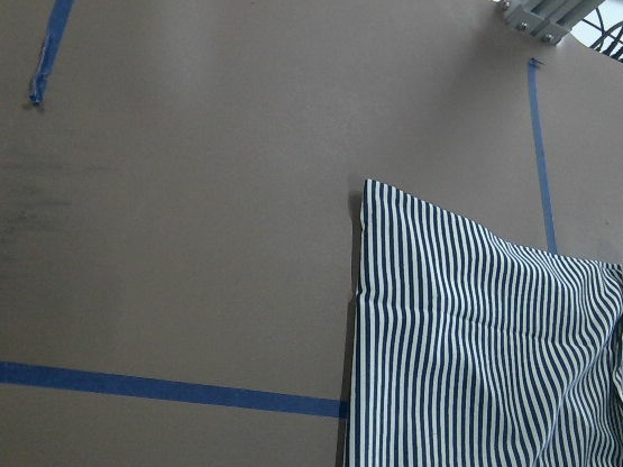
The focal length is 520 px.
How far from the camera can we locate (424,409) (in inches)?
13.11

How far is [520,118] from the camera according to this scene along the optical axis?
48.0 centimetres

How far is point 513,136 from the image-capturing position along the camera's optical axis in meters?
0.468

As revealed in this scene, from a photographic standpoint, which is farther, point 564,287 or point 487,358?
point 564,287

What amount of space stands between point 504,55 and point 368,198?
0.792 feet

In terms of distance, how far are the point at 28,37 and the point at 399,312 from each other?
289 millimetres

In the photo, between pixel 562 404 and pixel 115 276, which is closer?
pixel 115 276

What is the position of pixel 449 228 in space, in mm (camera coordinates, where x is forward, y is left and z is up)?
(392, -103, 4)

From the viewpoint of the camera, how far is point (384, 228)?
0.369 metres

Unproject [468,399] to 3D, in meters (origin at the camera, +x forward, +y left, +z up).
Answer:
(0.347, -0.104, -0.110)

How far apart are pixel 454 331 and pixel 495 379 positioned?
45 millimetres

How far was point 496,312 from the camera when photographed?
38.5cm

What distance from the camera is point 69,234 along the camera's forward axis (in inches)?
11.25

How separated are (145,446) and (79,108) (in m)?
0.198

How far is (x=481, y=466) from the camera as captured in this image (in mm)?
334

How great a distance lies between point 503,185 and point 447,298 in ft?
0.429

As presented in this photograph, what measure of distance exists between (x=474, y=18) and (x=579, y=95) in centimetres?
13.7

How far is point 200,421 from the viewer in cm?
28.0

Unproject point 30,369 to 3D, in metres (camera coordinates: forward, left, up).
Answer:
(0.256, 0.139, -0.068)

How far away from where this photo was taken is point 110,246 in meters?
0.293

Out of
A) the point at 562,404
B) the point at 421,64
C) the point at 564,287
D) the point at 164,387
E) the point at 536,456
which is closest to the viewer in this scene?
the point at 164,387

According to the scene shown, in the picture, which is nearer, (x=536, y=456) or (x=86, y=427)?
(x=86, y=427)

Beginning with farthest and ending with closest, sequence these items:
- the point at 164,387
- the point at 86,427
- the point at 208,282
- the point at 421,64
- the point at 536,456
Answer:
1. the point at 421,64
2. the point at 536,456
3. the point at 208,282
4. the point at 164,387
5. the point at 86,427
